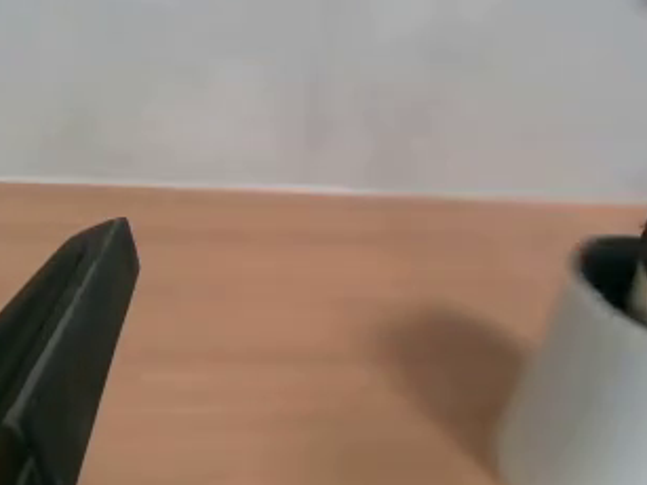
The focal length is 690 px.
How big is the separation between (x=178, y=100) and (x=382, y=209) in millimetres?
299

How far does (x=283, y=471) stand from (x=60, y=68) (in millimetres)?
525

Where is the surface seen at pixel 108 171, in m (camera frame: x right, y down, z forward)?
(-0.267, -0.088, 0.868)

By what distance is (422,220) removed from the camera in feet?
3.027

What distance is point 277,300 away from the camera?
713mm

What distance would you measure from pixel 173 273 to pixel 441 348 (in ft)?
0.946

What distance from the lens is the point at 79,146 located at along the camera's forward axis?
0.843 metres

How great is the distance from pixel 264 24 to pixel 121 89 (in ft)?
0.602

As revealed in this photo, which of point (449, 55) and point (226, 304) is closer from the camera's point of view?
point (226, 304)

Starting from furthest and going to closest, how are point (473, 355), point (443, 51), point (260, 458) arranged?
1. point (443, 51)
2. point (473, 355)
3. point (260, 458)

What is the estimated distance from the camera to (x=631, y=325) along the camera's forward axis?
1.372 ft

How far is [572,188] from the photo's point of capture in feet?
3.451

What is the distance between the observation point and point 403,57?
2.847 feet

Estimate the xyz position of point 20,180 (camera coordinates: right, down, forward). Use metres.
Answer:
(-0.366, -0.075, 0.840)

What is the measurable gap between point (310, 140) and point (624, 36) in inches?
17.65

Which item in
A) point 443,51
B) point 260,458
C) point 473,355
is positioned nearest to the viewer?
point 260,458

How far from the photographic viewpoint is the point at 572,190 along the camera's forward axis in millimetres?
1055

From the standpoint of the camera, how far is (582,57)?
92.7 cm

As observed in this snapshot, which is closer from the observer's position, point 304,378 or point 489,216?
point 304,378

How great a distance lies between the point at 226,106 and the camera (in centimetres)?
85.3

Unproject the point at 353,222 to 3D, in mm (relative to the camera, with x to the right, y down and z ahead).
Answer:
(39, -25, 885)

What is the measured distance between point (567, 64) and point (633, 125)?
16.8 cm

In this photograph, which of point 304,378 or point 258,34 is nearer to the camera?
point 304,378
